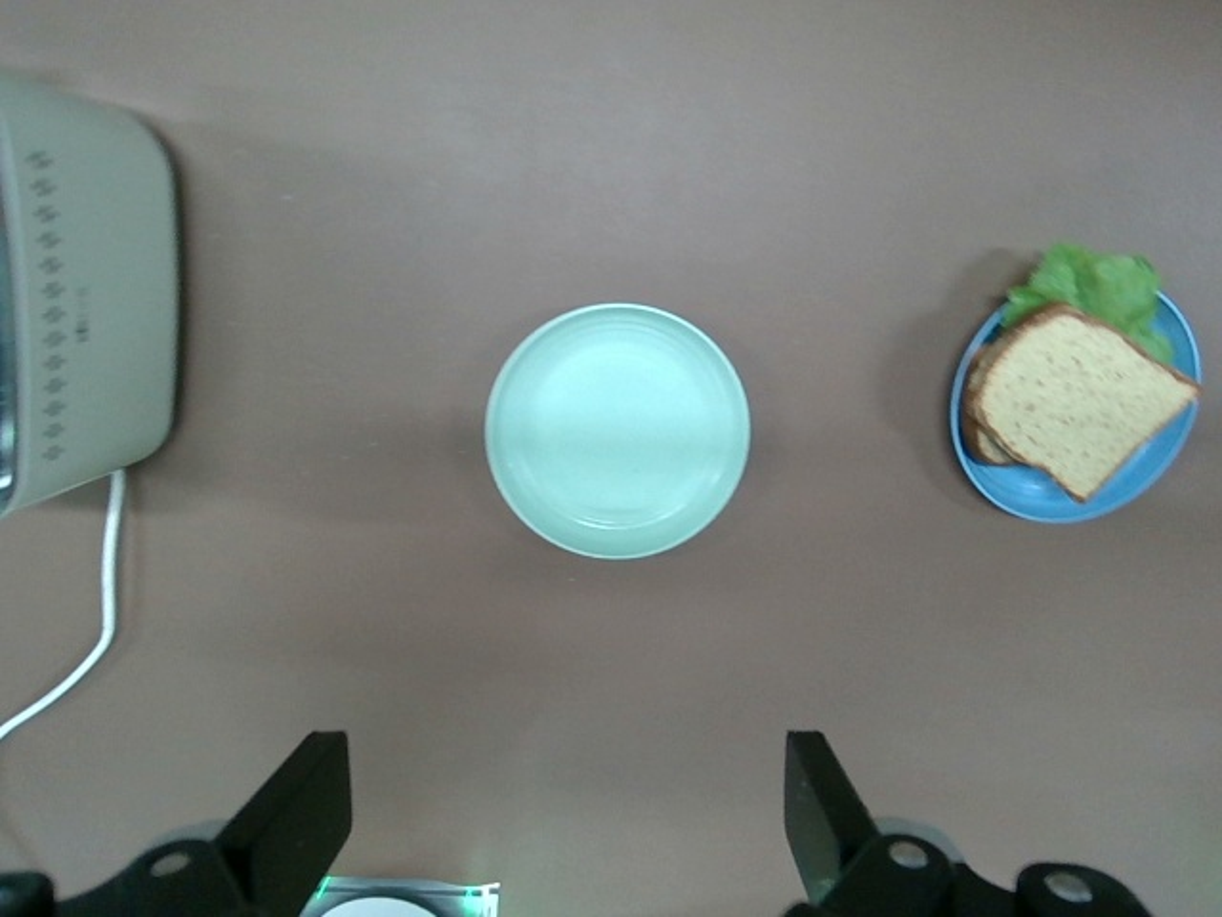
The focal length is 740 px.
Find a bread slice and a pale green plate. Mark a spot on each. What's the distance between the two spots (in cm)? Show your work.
Bread slice: at (1072, 396), depth ≈ 54.1 cm
Pale green plate: at (617, 425), depth ≈ 58.2 cm
Gap across the image ≈ 33.5 cm
Depth gap = 58.2 - 54.1 = 4.1 cm
Straight-line distance = √(gap across the image² + depth gap²) = √(33.5² + 4.1²) = 33.7 cm
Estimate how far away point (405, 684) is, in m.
0.64
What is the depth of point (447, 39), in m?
0.51
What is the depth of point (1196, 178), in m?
0.56
